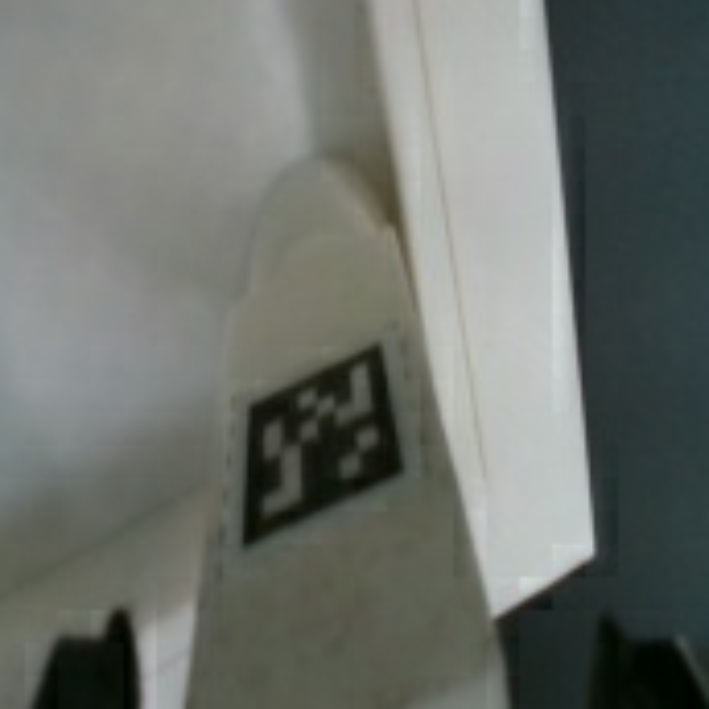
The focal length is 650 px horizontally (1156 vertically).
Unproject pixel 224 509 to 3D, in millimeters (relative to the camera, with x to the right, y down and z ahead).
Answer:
(-18, 12, 87)

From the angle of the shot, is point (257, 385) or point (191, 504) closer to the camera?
point (257, 385)

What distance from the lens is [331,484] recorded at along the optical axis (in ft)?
0.272

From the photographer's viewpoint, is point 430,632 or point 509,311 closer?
point 430,632

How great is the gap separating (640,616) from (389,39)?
0.131m

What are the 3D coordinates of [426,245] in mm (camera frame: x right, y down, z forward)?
(14, -12, 125)

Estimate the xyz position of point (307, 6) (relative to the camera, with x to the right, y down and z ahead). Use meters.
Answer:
(-0.010, -0.042, 0.137)

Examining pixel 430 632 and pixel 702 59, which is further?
pixel 702 59

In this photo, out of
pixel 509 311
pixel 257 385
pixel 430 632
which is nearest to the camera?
pixel 430 632

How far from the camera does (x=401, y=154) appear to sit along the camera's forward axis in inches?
4.74

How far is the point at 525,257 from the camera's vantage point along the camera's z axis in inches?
5.04

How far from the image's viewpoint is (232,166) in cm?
14.4

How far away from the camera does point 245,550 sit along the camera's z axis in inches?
3.19

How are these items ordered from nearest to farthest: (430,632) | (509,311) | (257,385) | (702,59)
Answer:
(430,632) < (257,385) < (509,311) < (702,59)

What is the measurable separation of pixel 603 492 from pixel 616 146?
5.4 centimetres

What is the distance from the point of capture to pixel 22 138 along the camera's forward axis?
13.7cm

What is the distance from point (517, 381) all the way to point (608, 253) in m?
0.042

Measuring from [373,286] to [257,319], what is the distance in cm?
2.1

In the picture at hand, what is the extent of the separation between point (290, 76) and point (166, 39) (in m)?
0.026

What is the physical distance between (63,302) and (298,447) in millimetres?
83

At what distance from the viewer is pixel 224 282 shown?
150 mm

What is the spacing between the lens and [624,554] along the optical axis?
18.5cm

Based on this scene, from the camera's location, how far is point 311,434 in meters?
0.090
